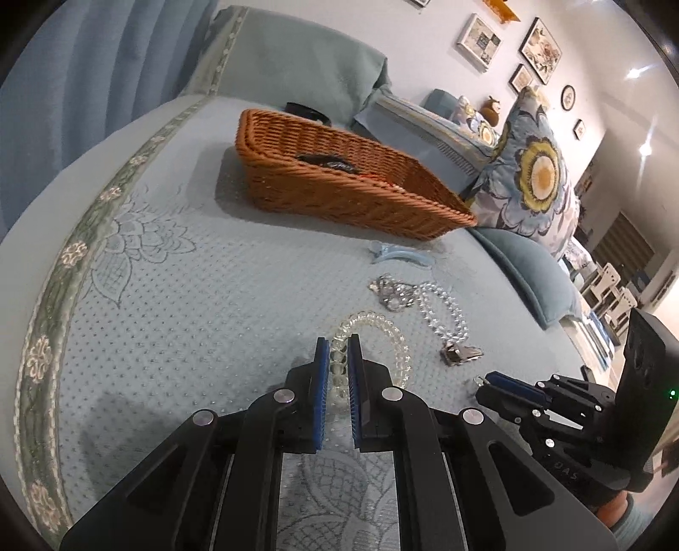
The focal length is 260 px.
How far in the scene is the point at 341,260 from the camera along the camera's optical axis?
223 mm

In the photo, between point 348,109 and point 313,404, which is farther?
point 348,109

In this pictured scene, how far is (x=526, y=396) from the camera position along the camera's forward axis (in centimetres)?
14.1

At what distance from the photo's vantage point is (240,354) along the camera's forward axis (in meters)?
0.129

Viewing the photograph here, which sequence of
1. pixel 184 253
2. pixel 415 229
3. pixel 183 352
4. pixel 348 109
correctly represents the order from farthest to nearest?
pixel 348 109 → pixel 415 229 → pixel 184 253 → pixel 183 352

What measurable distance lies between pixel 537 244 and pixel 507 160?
218mm

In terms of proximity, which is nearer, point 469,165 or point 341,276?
point 341,276

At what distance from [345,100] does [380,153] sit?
825 mm

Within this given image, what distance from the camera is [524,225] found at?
49.9 centimetres

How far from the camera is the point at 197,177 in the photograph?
0.232 m

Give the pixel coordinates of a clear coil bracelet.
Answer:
[382, 339]

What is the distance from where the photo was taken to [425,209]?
24.3cm

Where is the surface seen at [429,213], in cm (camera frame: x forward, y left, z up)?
(25.3, -9.4, 6.9)

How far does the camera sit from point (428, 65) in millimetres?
1036

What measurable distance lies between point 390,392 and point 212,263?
0.143 meters

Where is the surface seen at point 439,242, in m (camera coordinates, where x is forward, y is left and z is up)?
(0.355, -0.144, 0.054)

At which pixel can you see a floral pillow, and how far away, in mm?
(535, 170), 417 mm

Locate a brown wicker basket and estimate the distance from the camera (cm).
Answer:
[340,187], 20.3 cm

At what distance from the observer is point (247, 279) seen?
167 millimetres

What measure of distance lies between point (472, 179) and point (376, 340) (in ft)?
1.878
